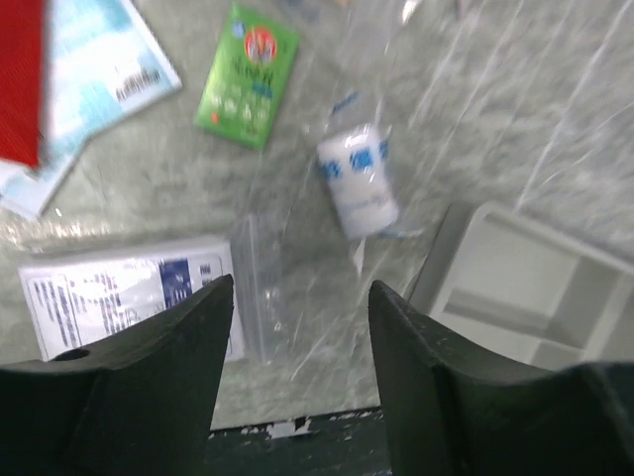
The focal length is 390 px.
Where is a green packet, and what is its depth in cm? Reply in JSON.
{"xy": [254, 59], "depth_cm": 18.1}
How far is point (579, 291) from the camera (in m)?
0.30
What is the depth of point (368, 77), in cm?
21.8
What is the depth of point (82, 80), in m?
0.17
